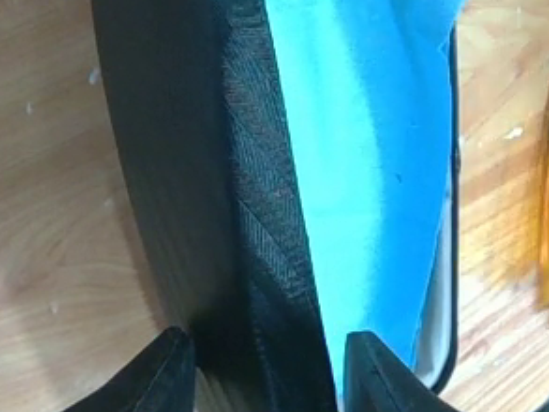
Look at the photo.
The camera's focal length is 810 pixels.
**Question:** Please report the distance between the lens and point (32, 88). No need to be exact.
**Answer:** About 16 cm

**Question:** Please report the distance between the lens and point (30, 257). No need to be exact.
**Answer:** About 17 cm

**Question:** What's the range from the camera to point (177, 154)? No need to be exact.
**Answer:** About 12 cm

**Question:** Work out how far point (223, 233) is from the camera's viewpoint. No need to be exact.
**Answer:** About 12 cm

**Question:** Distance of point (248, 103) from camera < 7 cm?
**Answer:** No

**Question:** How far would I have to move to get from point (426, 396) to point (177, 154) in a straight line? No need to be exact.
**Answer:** About 5 cm

